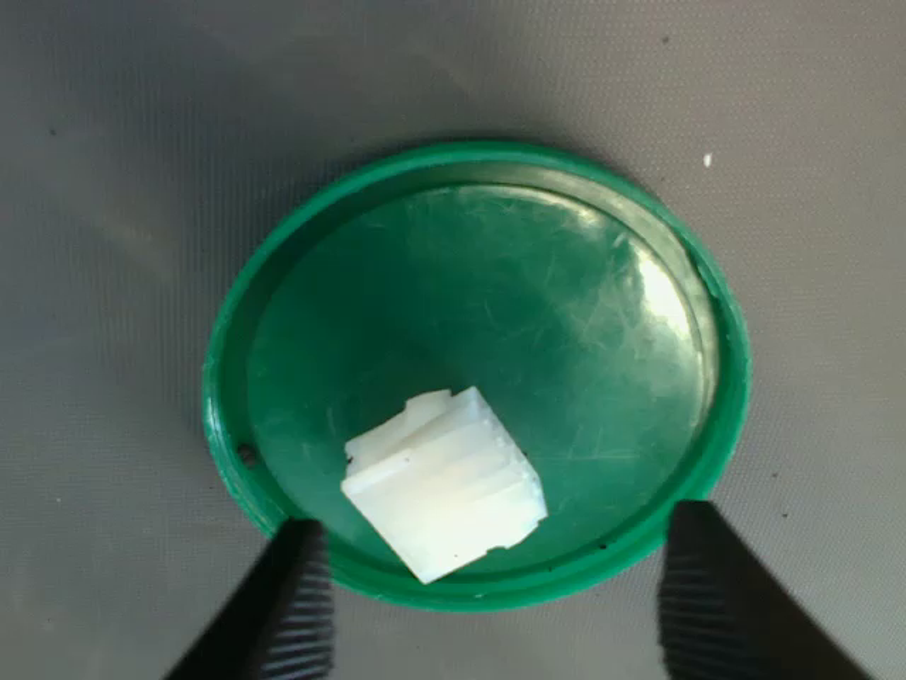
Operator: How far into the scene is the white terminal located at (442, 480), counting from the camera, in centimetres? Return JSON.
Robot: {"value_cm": 14.3}
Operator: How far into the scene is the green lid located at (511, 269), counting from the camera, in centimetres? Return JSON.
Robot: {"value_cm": 13.4}
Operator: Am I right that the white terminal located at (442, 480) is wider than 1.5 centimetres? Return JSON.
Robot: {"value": true}
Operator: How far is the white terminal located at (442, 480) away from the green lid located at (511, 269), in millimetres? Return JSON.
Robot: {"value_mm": 37}
